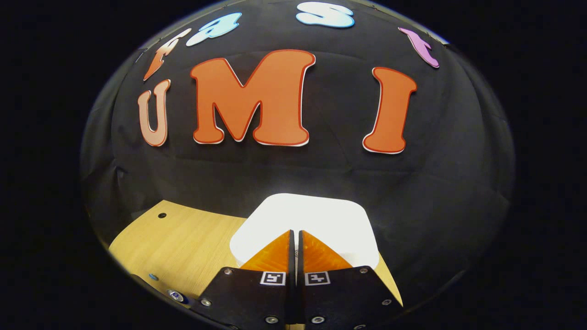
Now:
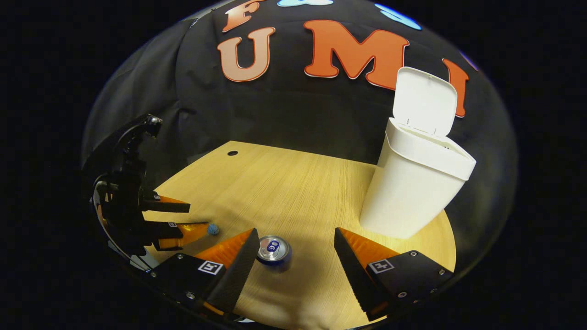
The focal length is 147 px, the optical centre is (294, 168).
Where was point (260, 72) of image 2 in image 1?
[163, 138]
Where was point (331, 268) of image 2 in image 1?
hidden
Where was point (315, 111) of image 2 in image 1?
[211, 177]
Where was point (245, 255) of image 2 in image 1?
on the gripper
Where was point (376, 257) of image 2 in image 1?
on the gripper
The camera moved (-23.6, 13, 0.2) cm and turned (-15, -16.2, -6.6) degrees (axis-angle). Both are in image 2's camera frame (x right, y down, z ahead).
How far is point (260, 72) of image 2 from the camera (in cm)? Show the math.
Same point in image 1: (163, 138)
Lens distortion: too large to triangulate
Depth ≈ 45.3 cm
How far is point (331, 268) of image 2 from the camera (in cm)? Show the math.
Same point in image 1: hidden, so can't triangulate
Depth ≈ 22.7 cm
